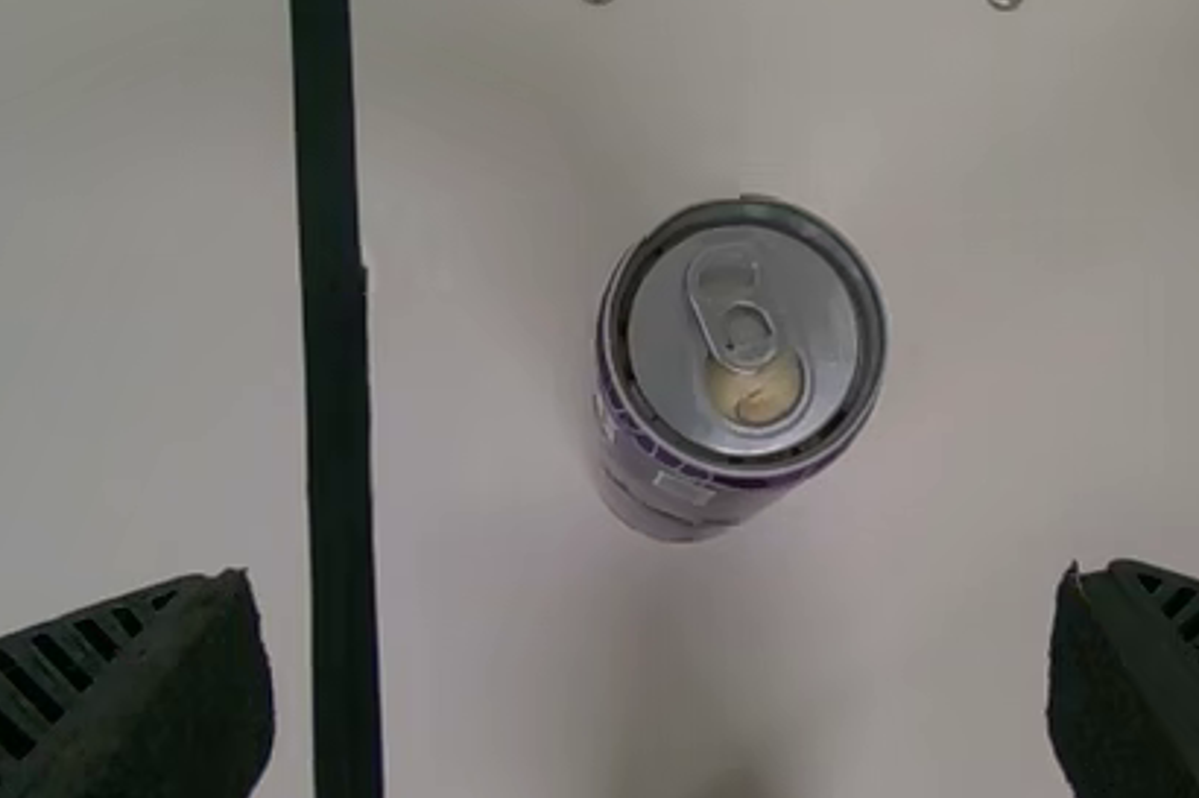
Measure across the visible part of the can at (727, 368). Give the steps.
Physical size ≈ 5.5 cm
Opposite edges: (598, 368), (881, 368)
Size in pixels = 881 - 598 = 283 px
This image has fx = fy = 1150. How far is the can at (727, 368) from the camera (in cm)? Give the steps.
Distance = focal length * physical size / size in pixels = 1150 * 5.5 / 283 = 22.3 cm
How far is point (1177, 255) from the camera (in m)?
0.399
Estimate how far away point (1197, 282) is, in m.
0.399
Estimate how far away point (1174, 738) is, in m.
0.086
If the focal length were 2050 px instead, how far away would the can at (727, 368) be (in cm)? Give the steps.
Distance = focal length * physical size / size in pixels = 2050 * 5.5 / 283 = 39.8 cm
